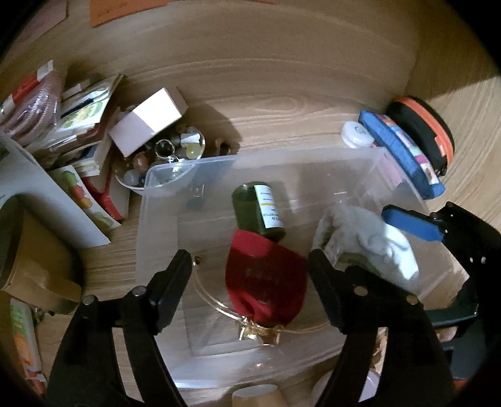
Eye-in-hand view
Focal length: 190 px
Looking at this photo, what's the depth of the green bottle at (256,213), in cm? Maybe 16.2 cm.
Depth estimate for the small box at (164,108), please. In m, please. 0.142 m from the camera.
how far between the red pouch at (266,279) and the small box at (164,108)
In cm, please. Roughly 16.5 cm in a straight line.
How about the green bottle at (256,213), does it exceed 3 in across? nope
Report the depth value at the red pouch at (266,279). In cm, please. About 13.4 cm.
